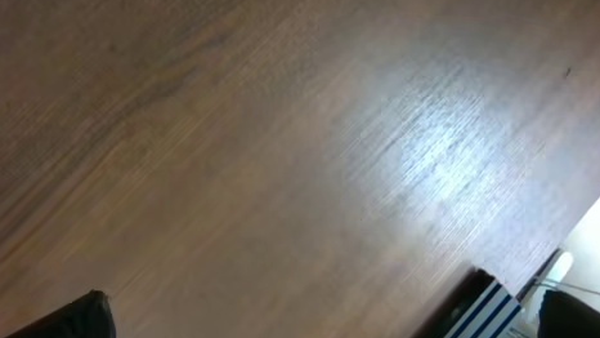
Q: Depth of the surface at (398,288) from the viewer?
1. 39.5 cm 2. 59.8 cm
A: 1
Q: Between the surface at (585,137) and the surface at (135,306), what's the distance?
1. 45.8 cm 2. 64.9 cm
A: 1
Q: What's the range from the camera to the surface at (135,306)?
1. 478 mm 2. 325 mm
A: 2
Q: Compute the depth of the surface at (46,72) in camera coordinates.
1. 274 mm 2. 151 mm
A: 1
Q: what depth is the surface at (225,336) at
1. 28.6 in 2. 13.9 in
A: 2
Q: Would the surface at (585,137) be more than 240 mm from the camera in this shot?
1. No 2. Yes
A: 2
